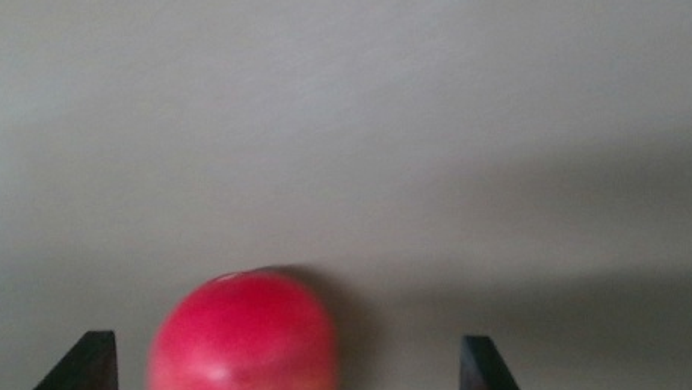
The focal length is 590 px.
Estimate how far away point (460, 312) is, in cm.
25.4
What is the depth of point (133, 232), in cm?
30.0
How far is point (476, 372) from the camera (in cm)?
12.9
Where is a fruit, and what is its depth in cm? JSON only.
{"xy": [244, 369], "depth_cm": 20.7}
